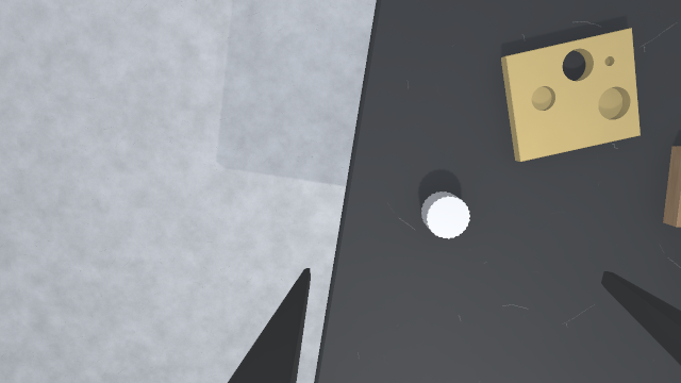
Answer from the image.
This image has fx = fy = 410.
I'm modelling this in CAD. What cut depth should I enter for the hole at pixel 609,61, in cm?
0.5

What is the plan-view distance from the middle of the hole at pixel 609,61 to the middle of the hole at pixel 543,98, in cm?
5.5

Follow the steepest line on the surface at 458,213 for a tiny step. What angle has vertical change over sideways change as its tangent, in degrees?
0

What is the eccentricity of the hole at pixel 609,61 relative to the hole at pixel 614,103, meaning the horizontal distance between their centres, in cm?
3.2

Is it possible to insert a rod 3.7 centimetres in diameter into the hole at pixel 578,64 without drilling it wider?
Nope.

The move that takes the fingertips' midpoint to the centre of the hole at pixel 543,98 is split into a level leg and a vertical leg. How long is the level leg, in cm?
13.5

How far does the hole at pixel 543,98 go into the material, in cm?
0.6

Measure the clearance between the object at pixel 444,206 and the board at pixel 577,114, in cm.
5.4

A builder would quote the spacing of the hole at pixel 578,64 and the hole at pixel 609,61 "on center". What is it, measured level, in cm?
2.4

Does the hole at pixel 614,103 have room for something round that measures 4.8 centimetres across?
Nope.

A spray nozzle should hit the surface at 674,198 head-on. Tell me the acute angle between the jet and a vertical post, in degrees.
89

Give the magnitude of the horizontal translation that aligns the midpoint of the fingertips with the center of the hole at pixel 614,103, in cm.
18.2

